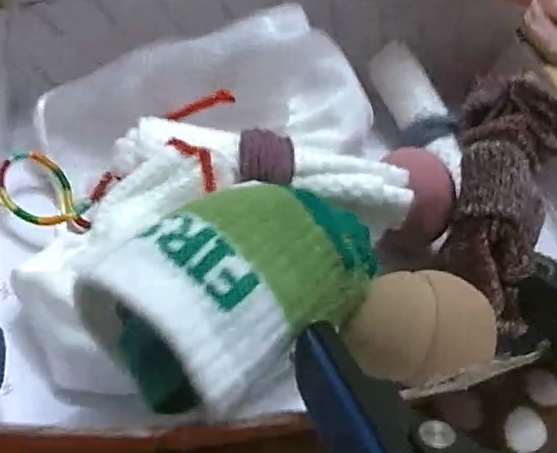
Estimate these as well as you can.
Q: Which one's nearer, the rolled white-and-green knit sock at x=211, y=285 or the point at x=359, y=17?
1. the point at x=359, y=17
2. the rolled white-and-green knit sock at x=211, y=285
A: 2
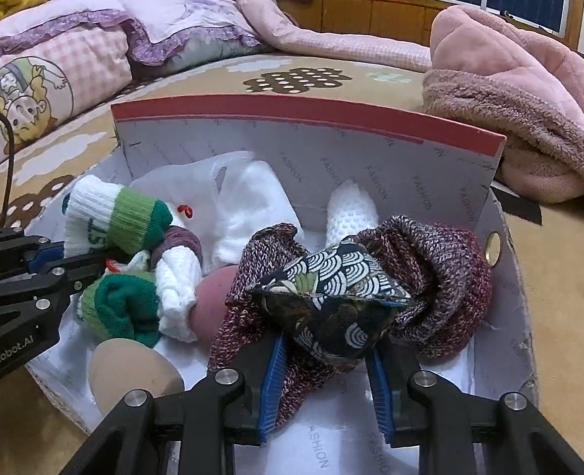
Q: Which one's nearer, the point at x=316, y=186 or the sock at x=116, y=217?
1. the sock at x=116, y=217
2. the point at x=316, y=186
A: 1
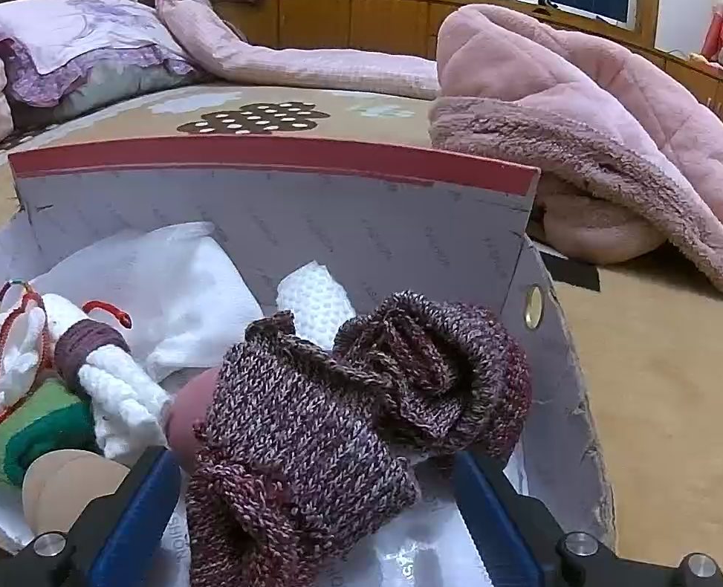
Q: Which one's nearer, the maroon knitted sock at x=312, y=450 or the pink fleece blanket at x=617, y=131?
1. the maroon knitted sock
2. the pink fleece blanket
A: 1
